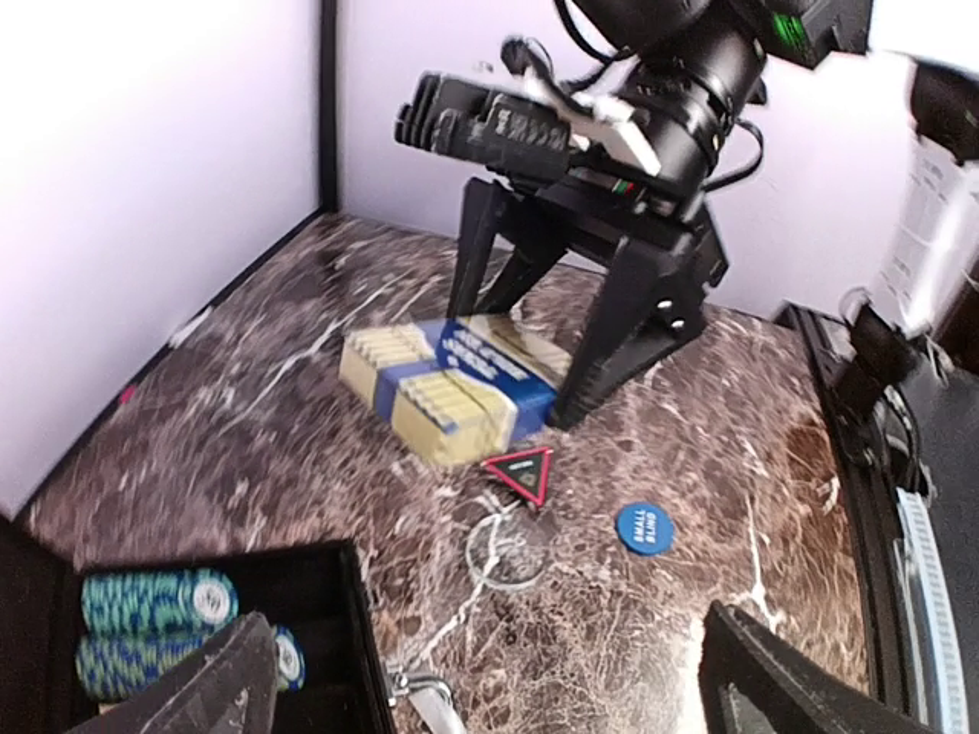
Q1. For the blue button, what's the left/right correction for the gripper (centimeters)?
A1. right: 13.0 cm

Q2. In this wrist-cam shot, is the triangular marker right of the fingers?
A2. yep

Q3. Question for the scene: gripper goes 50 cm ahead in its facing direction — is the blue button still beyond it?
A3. nope

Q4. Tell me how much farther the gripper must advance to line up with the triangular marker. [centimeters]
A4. 28.5 cm

